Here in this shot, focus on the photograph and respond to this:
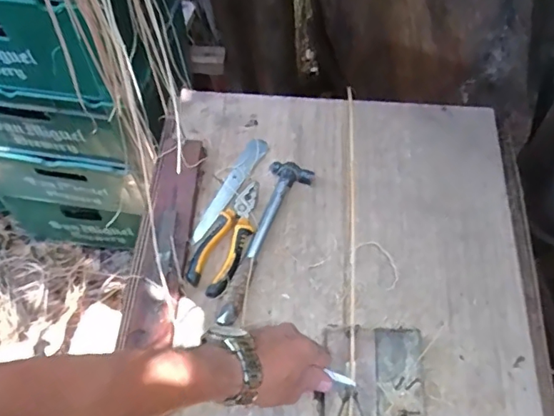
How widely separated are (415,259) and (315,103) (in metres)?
0.277

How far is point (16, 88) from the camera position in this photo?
2.992 feet

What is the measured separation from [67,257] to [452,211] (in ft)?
3.673

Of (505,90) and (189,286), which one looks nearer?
(189,286)

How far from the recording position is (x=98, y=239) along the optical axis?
139.6cm

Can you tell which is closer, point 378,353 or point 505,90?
point 378,353

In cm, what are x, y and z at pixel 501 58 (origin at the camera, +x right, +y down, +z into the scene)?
(35.5, -23.6, 80.7)

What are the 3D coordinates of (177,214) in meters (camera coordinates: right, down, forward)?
(-0.126, 0.008, 0.646)

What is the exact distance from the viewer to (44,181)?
46.12 inches

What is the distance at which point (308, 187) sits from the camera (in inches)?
27.24

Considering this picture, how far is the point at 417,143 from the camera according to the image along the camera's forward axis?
0.731 metres

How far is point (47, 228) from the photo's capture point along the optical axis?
137.1cm

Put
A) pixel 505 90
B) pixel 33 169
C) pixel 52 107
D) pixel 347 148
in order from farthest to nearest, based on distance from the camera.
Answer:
pixel 33 169 → pixel 52 107 → pixel 505 90 → pixel 347 148

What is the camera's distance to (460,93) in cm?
87.8

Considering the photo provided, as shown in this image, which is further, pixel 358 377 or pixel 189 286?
pixel 189 286

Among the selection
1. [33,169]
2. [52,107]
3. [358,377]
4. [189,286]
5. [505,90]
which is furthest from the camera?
[33,169]

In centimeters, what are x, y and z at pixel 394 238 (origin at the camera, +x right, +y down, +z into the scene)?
(15.1, 3.9, 65.5)

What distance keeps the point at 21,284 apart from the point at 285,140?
101.5cm

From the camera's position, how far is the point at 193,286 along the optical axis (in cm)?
62.3

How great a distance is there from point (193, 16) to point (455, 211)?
2.862 ft

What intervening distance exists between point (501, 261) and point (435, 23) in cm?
40.9

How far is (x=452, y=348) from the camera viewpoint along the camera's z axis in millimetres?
595

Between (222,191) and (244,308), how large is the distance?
6.61 inches
